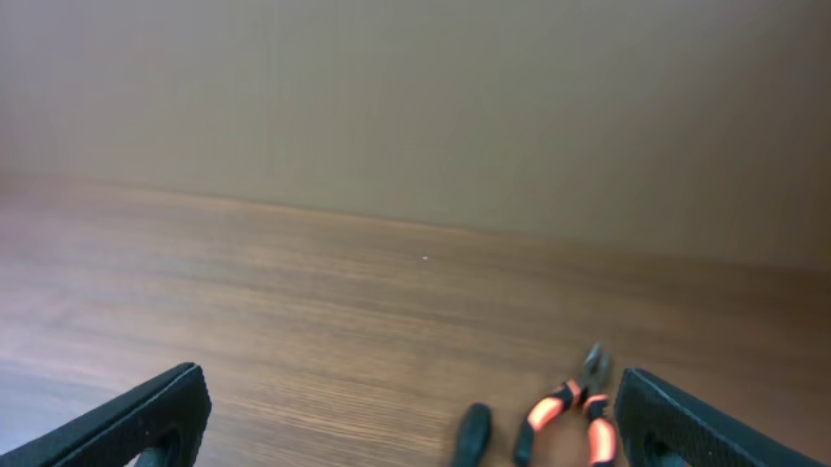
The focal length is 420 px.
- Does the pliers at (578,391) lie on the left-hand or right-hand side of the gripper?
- right
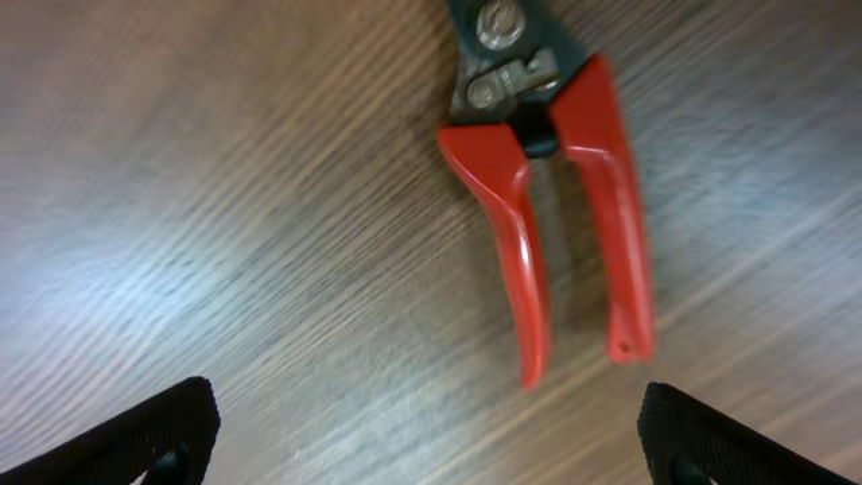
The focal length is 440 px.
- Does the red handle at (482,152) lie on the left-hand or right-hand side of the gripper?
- right
